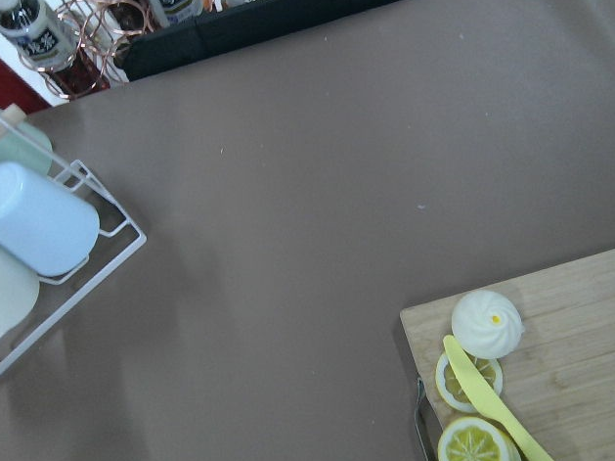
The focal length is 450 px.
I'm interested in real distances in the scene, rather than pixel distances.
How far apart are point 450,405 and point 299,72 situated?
39.8 centimetres

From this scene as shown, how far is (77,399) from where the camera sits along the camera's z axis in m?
0.451

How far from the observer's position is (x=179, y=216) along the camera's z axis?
19.87 inches

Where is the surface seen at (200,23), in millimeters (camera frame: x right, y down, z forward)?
(-122, -237, 521)

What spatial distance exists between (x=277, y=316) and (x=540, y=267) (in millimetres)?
264

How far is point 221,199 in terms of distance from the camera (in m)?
0.506

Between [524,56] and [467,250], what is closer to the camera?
[467,250]

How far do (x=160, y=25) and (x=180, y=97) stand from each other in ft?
0.339

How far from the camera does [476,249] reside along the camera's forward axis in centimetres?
46.0

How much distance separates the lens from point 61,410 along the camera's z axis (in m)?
0.449

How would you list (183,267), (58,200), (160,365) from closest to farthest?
(58,200), (160,365), (183,267)

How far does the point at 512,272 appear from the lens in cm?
44.9

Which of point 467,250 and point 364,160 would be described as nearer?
point 467,250

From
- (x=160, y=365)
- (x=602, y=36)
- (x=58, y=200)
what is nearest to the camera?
(x=58, y=200)

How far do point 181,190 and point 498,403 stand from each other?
383 millimetres

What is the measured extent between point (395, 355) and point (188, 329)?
8.21 inches

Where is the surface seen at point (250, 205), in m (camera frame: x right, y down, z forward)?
(-0.062, -0.028, 0.500)

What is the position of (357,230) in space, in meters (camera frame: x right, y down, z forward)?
(0.052, 0.000, 0.479)

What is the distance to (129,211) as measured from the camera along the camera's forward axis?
20.17 inches

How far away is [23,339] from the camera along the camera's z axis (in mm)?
478

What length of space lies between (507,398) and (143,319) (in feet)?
1.173

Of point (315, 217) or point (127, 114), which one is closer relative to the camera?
point (315, 217)

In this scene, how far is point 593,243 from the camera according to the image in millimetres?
450
